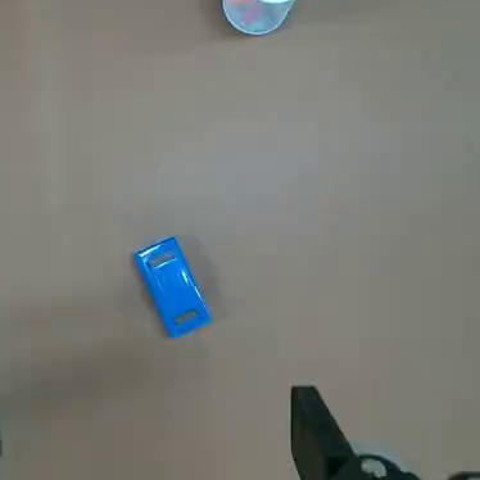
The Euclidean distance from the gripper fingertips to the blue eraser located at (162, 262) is 16 inches.
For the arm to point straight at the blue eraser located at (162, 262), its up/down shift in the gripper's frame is 2 inches down.
